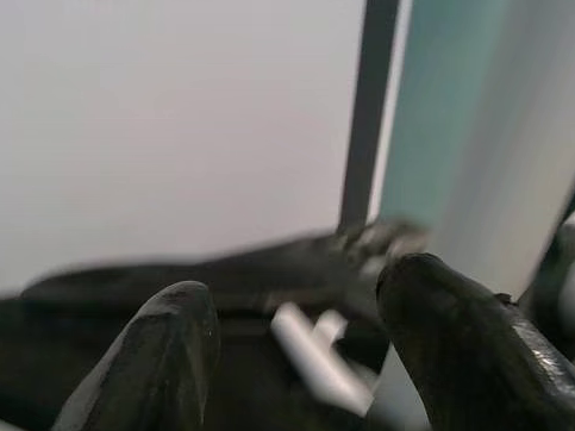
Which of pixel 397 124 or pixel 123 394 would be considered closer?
pixel 123 394

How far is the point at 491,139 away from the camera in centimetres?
16.4

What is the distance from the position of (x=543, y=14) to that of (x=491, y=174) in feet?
0.163

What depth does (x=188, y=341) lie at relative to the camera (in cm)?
7.4

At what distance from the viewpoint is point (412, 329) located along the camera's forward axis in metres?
0.089

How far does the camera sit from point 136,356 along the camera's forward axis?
0.065 metres

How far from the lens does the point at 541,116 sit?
6.20 inches

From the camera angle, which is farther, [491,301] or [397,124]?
[397,124]

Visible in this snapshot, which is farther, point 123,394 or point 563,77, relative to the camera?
point 563,77

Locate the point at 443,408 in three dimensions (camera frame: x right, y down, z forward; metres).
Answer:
(0.025, 0.031, 0.076)

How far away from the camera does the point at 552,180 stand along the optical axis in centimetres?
16.4

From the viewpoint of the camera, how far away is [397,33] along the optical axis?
0.750m

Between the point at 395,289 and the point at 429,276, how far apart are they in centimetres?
1.1

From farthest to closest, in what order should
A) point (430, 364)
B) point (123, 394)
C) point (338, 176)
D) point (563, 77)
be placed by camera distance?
point (338, 176) → point (563, 77) → point (430, 364) → point (123, 394)

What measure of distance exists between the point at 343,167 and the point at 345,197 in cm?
5.3

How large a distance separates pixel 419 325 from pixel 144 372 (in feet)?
0.160

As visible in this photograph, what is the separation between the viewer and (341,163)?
819 millimetres

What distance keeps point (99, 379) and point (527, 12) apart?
0.156m

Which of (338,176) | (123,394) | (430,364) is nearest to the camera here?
(123,394)

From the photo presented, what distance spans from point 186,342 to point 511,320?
0.157 feet

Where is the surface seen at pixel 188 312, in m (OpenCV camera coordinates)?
(-0.016, 0.016, 0.078)

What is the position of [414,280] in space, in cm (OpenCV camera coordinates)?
(2.4, 1.2, 9.0)

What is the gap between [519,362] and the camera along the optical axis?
0.207 ft
